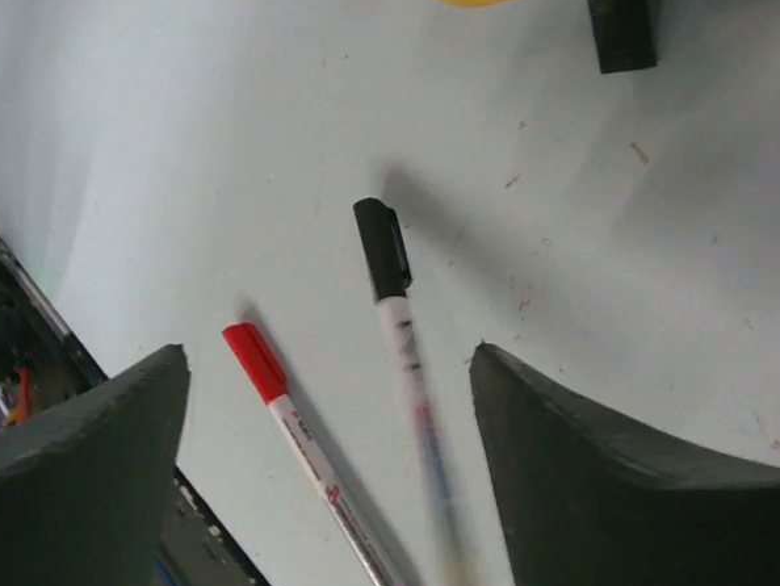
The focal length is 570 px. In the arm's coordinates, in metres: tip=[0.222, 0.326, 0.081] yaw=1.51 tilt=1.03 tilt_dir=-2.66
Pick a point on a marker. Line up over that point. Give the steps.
Marker: pixel (240, 334)
Spot straight below the gripper: (458, 331)
Gap right in the image ≈ -0.106 m
Gap up in the image ≈ -0.009 m
Image right, in the arm's axes = (cos(yaw), sin(yaw)) = (cos(1.51), sin(1.51)) = (0.061, 0.998)
Image up, in the arm's axes = (-sin(yaw), cos(yaw)) = (-0.998, 0.061)
Move = gap right × image right + gap up × image up = -0.106 × (0.061, 0.998) + (-0.009) × (-0.998, 0.061) = (0.003, -0.106) m
New position = tip + move = (0.222, 0.326) + (0.003, -0.106) = (0.225, 0.220) m
Distance to move = √(0.003² + (-0.106)²) = 0.106 m
Lined up before moving (within 0.02 m)? 0.106 ≥ 0.02, so no
